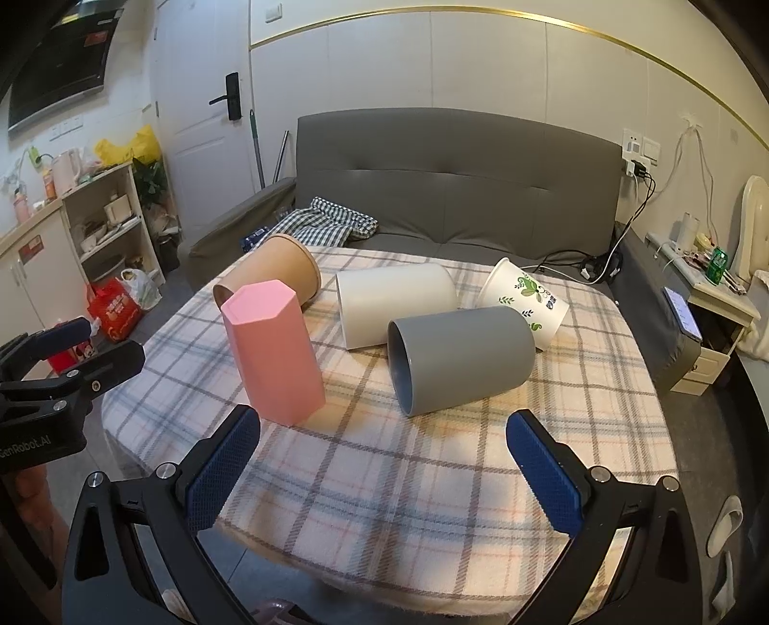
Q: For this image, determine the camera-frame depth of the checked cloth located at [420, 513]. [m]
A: 0.159
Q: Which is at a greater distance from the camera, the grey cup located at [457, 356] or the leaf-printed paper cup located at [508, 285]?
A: leaf-printed paper cup
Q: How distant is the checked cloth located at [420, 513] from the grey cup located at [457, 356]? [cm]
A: 10.5
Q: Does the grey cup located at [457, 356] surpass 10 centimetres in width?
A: Nope.
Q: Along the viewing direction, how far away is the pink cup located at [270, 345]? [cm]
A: 17.4
